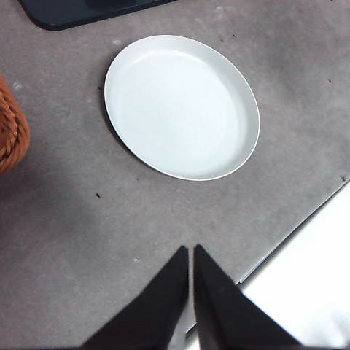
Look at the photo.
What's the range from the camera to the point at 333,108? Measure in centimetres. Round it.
about 48 cm
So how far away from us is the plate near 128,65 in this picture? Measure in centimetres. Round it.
about 38 cm
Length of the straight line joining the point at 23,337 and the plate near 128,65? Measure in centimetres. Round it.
about 29 cm
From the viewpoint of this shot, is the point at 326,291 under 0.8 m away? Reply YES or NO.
YES
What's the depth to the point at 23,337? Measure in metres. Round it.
about 0.27 m
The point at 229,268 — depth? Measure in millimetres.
about 344 mm
